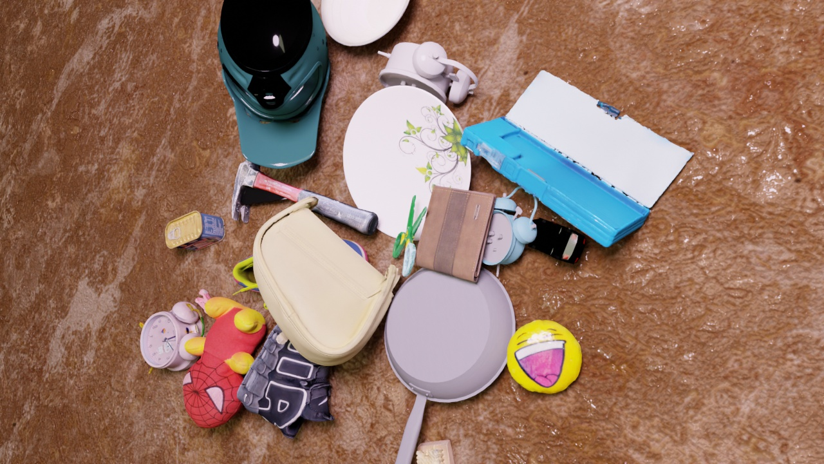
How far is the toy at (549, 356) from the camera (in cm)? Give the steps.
Opposite edges: (507, 356), (582, 356)
Actual size parallel to the image plane ≈ 9.6 cm
Apparent size = 582 - 507 = 75 px
Focal length ≈ 590 px
Distance = focal length × actual size / apparent size = 590 × 9.6 / 75 = 75.5 cm
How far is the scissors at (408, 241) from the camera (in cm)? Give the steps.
Opposite edges: (422, 208), (406, 276)
Actual size parallel to the image plane ≈ 10.0 cm
Apparent size = √((422 - 406)² + (276 - 208)²) = 70 px
Distance = focal length × actual size / apparent size = 590 × 10.0 / 70 = 84.3 cm
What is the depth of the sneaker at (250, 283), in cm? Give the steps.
Opposite edges: (233, 277), (366, 252)
Actual size parallel to the image plane ≈ 21.7 cm
Apparent size = √((366 - 233)² + (277 - 252)²) = 135 px
Distance = focal length × actual size / apparent size = 590 × 21.7 / 135 = 94.8 cm
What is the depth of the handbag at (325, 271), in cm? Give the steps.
Opposite edges: (257, 232), (375, 332)
Actual size parallel to the image plane ≈ 22.4 cm
Apparent size = √((375 - 257)² + (332 - 232)²) = 155 px
Distance = focal length × actual size / apparent size = 590 × 22.4 / 155 = 85.3 cm
